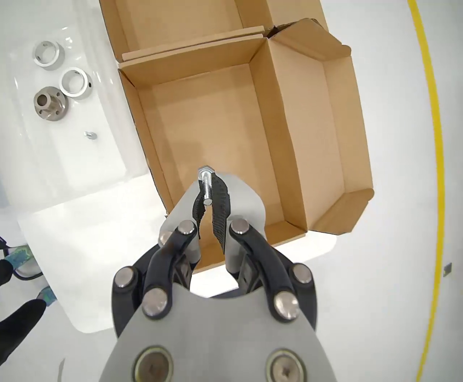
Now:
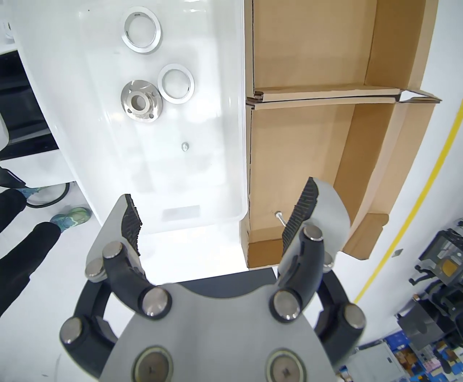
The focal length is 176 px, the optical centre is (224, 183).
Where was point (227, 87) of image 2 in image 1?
[116, 75]
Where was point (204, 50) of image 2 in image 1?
[94, 54]
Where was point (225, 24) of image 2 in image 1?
[104, 31]
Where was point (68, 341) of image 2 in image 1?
on the gripper
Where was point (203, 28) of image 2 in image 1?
[90, 39]
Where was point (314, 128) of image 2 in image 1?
[218, 97]
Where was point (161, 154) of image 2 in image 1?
[71, 149]
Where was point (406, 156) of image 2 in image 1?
[352, 116]
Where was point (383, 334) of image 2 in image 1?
out of view
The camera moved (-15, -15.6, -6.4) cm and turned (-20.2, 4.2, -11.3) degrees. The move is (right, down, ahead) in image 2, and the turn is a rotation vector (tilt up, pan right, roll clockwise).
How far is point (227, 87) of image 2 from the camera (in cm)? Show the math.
Same point in image 1: (116, 75)
Lens distortion: small
With the camera's turn undone = (116, 75) rotated by (20.2, -4.2, 11.3) degrees = (89, -88)
Parallax in y = -88 - 87 = -175 px
Pixels from centre = -88 - 183 = -271 px
Depth = (focal length × move down - pixels from centre × move ahead) / parallax = (176 × (-15.6) - (-271) × (-6.4)) / (-175) = (-2745.6 - 1734.4) / (-175) = -4480 / (-175) = 25.6 cm
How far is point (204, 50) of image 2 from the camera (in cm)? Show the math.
Same point in image 1: (94, 54)
Lens distortion: too large to triangulate
Depth ≈ 22.8 cm
